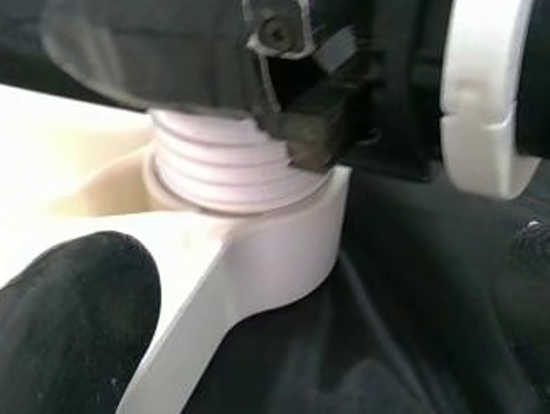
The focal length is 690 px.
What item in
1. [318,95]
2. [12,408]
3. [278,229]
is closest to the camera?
[12,408]

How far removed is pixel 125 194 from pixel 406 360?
8.0 cm

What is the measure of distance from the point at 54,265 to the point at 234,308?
0.273 ft

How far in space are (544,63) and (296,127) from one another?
0.126 ft

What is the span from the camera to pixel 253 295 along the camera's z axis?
16.4 centimetres

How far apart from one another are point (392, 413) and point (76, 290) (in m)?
0.092

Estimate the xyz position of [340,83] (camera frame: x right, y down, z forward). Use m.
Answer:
(0.011, -0.020, 0.115)

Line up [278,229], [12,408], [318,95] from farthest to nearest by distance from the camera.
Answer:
[278,229] > [318,95] > [12,408]

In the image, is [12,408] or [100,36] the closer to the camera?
[12,408]

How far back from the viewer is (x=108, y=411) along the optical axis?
0.080 m

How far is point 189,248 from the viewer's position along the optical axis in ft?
0.479

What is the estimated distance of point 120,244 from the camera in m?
0.092

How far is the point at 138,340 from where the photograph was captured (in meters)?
0.091

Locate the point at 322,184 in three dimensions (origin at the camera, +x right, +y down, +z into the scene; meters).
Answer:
(0.011, -0.005, 0.159)

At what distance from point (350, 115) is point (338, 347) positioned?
6.8 centimetres

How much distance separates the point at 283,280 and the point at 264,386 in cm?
2.5

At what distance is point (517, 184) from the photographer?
11.3 cm

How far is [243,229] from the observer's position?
0.497 feet

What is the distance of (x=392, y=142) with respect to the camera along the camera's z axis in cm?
11.9

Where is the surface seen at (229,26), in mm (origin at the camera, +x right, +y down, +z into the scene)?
(-7, -29, 112)

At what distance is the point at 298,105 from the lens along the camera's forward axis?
0.114 m

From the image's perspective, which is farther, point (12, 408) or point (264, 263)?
point (264, 263)
